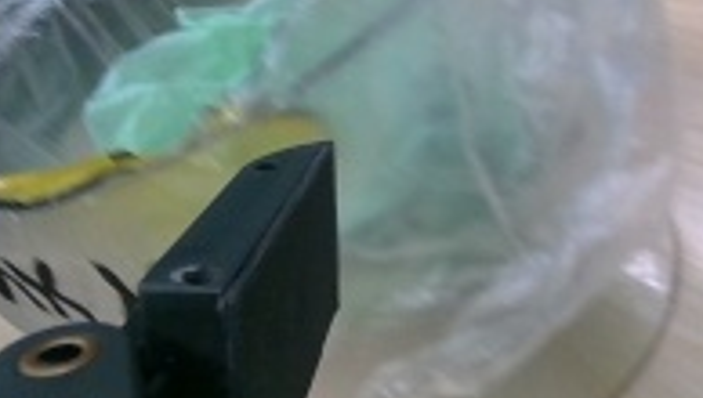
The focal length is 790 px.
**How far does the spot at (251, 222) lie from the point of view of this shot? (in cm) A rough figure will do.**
Around 8 cm.

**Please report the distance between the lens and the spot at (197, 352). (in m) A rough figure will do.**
0.07 m.

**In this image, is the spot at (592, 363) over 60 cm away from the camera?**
no

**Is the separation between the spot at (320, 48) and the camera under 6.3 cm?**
no

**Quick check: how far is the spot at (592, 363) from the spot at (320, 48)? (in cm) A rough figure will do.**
16 cm

